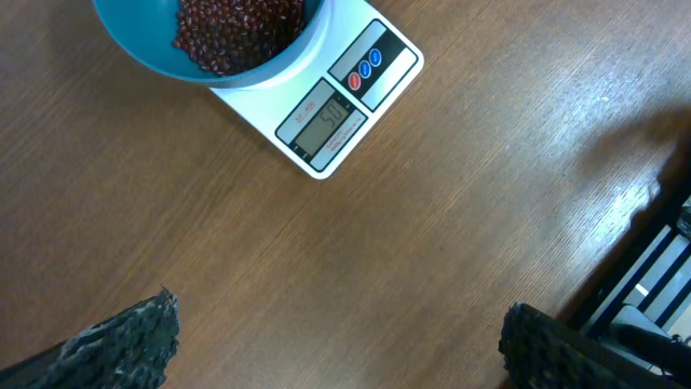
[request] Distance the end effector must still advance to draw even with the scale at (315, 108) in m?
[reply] 0.247 metres
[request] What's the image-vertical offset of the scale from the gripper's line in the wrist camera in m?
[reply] up by 0.003 metres
